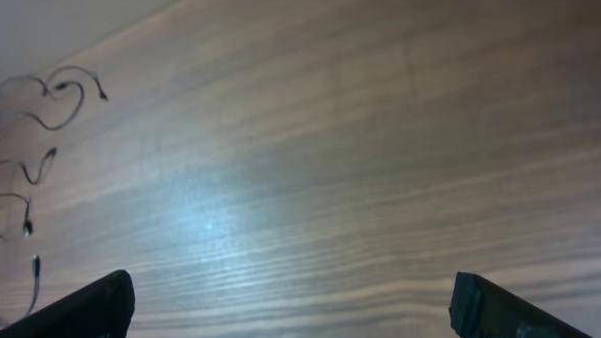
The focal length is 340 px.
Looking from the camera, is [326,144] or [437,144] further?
[326,144]

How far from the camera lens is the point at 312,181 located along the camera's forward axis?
47.4 cm

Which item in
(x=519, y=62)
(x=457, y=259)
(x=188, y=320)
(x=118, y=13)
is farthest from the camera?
(x=118, y=13)

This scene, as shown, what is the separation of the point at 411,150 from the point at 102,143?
58.2 centimetres

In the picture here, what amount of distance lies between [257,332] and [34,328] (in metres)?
0.426

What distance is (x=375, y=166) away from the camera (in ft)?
1.467

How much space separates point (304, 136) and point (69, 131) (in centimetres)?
54.3

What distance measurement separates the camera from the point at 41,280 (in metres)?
0.614

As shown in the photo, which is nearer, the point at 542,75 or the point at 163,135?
the point at 542,75

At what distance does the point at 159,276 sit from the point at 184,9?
520mm

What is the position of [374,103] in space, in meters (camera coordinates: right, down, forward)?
(0.105, -0.093, 0.473)

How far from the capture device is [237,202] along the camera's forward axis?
509 millimetres

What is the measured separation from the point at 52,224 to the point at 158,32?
17.25 inches

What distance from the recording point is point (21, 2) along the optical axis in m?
0.643

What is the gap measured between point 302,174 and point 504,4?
0.357 metres

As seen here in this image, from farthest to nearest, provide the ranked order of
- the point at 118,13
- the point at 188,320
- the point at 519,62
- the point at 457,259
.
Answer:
the point at 118,13 → the point at 188,320 → the point at 519,62 → the point at 457,259

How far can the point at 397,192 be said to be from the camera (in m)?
0.428

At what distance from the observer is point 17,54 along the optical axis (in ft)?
2.494

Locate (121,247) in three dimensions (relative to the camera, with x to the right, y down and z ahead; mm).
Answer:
(-306, 135, 567)

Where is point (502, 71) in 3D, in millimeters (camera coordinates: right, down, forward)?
(256, -124, 421)

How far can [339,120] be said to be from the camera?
1.590 feet

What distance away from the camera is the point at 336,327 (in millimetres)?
411

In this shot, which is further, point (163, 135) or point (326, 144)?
point (163, 135)
